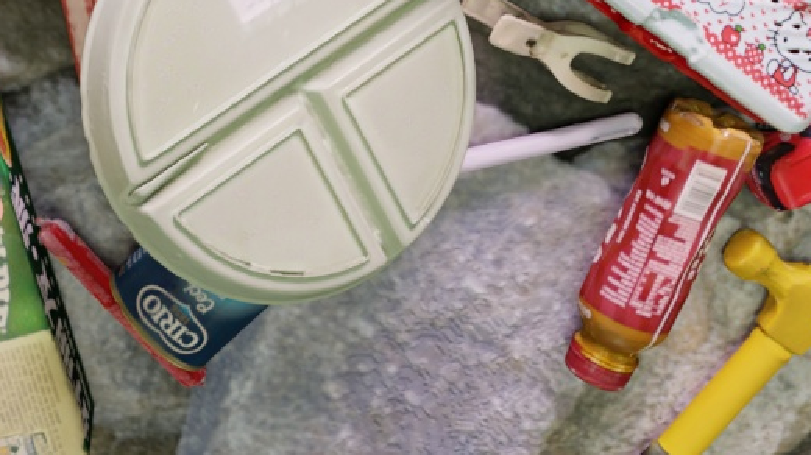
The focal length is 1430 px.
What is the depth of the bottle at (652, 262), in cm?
83.2
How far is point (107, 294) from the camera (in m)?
0.821
